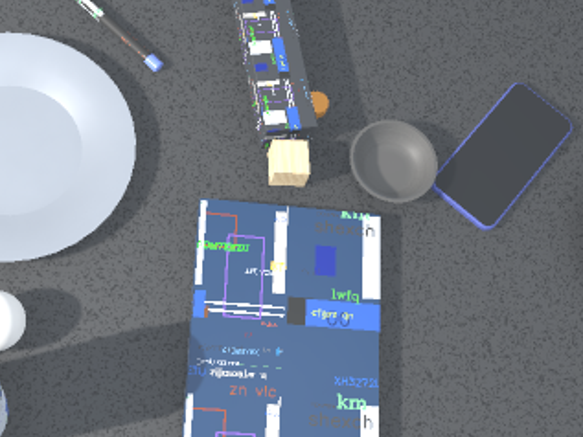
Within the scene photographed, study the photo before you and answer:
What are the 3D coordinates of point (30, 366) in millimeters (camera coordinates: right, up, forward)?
(-210, -119, 895)

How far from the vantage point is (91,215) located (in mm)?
932

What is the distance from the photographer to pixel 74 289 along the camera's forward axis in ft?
3.029

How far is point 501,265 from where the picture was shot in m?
0.995

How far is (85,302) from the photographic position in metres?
0.921

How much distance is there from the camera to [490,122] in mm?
1036

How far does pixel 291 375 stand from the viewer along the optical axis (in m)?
0.910

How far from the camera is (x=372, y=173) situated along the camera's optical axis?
3.285 feet

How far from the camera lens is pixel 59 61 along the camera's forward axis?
3.212ft

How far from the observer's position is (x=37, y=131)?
96.3 centimetres
